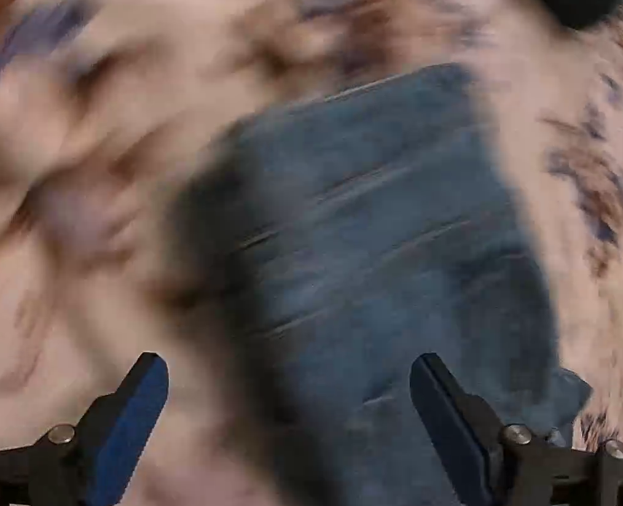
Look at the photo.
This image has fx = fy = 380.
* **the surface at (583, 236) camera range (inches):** 13.5
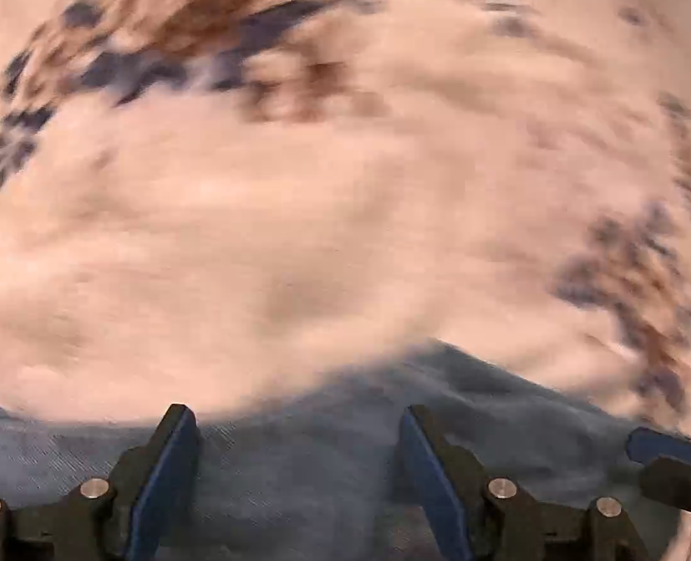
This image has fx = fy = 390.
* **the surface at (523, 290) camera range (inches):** 8.0
